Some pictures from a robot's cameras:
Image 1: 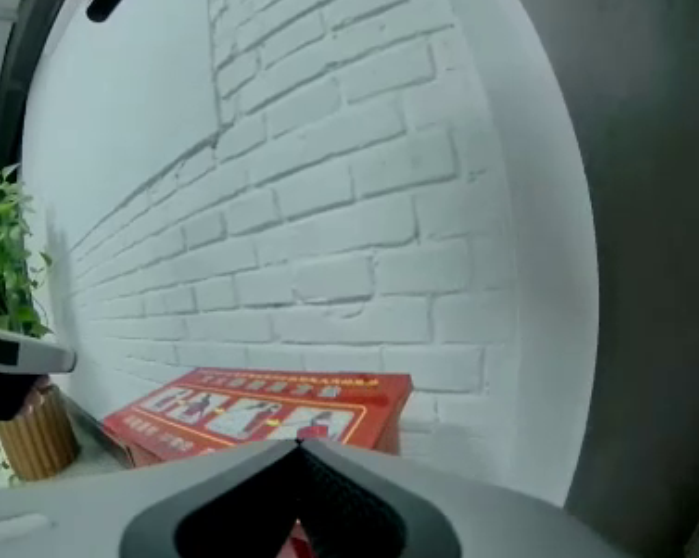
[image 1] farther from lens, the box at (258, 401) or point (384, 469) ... The box at (258, 401).
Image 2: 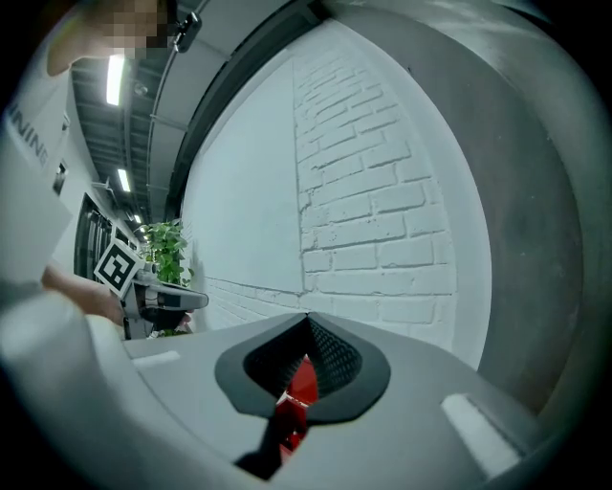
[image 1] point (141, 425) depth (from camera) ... 23.7 centimeters.
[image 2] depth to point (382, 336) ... 7.1 centimeters.
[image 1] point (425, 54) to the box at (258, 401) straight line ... 43.9 centimeters.
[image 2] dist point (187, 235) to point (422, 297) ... 234.5 centimeters.
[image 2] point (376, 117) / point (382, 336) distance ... 50.2 centimeters.
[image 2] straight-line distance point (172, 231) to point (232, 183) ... 91.7 centimeters.
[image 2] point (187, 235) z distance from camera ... 164.8 centimeters.
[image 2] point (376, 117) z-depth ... 31.0 centimeters.
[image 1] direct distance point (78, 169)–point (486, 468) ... 141.3 centimeters.
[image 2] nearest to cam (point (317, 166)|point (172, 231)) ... Point (317, 166).
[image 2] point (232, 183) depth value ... 79.4 centimeters.
